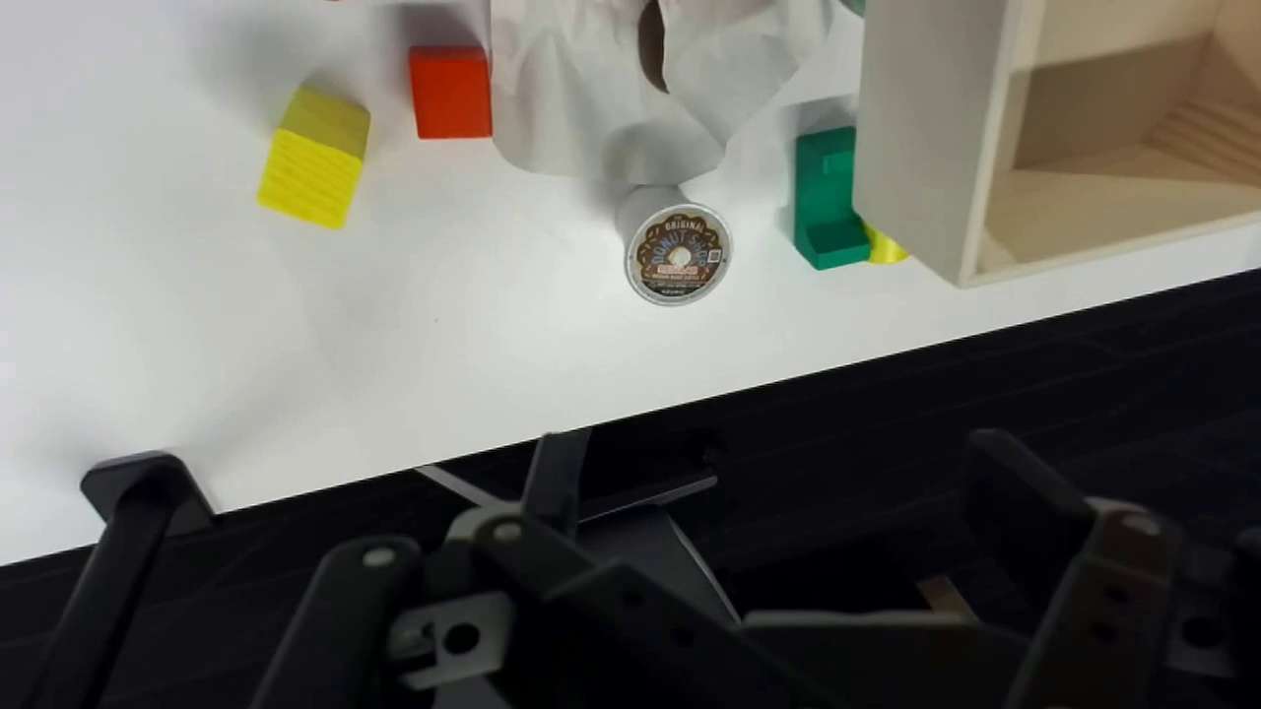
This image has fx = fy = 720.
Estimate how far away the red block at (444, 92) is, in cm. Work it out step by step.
Actual size ≈ 2.8 cm
Opposite edges: (410, 94), (489, 91)
Apparent size = √((489 - 410)² + (94 - 91)²) = 79 px
Depth = focal length · actual size / apparent size = 720 · 2.8 / 79 = 25.5 cm
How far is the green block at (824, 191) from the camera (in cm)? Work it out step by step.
Actual size ≈ 6.5 cm
Opposite edges: (816, 132), (835, 267)
Apparent size = √((835 - 816)² + (267 - 132)²) = 136 px
Depth = focal length · actual size / apparent size = 720 · 6.5 / 136 = 34.4 cm
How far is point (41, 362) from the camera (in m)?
0.314
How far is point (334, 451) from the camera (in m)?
0.376
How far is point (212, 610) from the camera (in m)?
1.319
